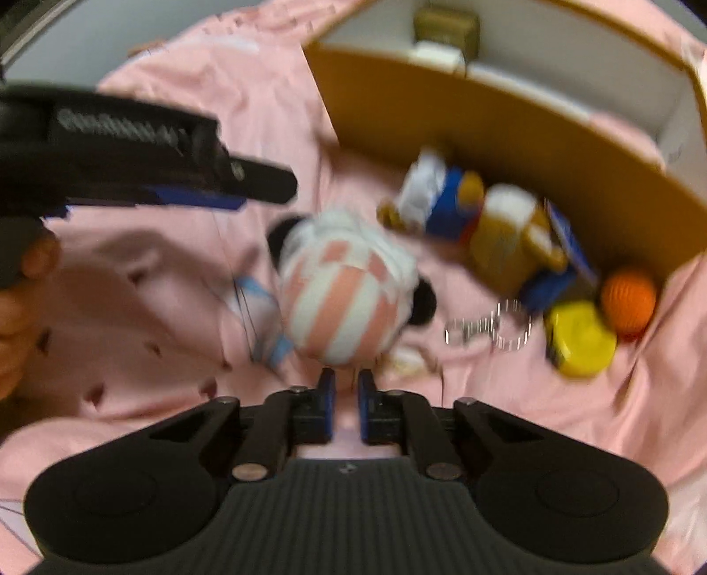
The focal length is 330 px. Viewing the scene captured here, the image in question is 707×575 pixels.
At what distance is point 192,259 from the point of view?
21.4 centimetres

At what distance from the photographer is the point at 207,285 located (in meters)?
0.216

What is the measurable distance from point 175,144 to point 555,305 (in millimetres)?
218

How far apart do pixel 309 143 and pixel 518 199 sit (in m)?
0.168

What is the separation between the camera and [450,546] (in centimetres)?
3.6

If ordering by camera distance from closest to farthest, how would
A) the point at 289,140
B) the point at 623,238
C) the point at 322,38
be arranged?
the point at 623,238 → the point at 322,38 → the point at 289,140

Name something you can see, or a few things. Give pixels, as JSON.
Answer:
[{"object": "striped plush toy", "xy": [344, 301]}]

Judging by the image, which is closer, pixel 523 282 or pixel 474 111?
pixel 474 111

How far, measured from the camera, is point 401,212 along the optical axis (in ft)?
0.689

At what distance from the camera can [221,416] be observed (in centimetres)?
7.6

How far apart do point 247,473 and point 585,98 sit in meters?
0.414

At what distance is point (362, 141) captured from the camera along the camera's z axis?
0.826 feet

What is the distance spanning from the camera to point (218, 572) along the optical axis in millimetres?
31

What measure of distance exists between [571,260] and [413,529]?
168 mm

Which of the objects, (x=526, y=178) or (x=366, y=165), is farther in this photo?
(x=366, y=165)

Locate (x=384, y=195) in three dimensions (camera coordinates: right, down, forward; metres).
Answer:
(0.028, -0.080, 0.246)

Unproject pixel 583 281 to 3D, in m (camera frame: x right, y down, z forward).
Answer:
(0.147, -0.012, 0.170)

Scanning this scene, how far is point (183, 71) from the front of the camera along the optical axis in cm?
26.2
